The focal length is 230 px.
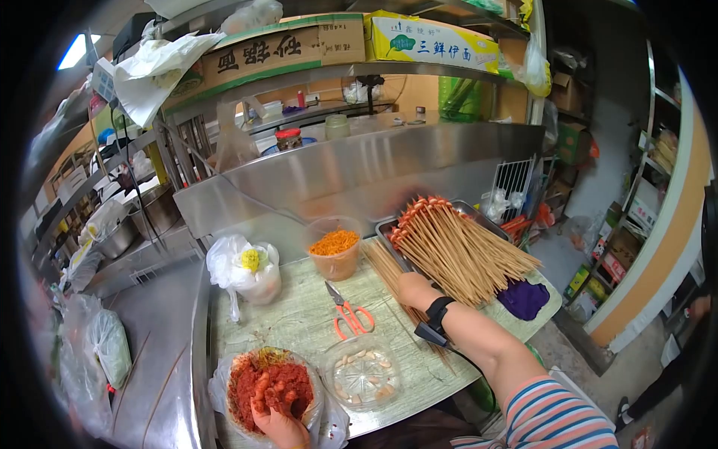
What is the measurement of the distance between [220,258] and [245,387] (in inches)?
12.16

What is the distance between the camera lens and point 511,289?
0.51 meters

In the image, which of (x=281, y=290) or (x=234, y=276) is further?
(x=281, y=290)

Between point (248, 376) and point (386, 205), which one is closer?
point (248, 376)

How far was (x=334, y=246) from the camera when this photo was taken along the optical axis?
0.61 meters

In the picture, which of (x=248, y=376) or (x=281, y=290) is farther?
(x=281, y=290)

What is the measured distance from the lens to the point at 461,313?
1.152ft

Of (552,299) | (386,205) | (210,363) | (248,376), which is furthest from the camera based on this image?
(386,205)

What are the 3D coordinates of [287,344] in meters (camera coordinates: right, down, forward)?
(-0.178, 0.287, 0.488)

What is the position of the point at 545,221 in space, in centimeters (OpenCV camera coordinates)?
(165.7, -5.3, 157.1)

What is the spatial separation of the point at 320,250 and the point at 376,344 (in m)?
0.28

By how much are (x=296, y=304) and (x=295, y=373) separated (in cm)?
22.4

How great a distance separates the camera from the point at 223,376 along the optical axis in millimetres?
381

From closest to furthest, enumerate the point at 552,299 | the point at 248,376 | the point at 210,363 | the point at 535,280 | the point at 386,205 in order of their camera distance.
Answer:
1. the point at 248,376
2. the point at 210,363
3. the point at 552,299
4. the point at 535,280
5. the point at 386,205

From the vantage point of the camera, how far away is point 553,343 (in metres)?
0.78

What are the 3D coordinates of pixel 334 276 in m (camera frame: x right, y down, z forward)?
(-0.069, 0.145, 0.632)

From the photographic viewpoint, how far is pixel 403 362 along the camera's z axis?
0.43 m

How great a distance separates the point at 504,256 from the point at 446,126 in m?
1.20

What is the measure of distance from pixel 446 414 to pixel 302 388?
34.1 cm

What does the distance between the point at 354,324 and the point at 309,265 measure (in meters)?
0.25

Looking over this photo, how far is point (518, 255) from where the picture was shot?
0.56 m

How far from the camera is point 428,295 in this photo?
1.405 feet

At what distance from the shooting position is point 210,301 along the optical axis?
0.59m
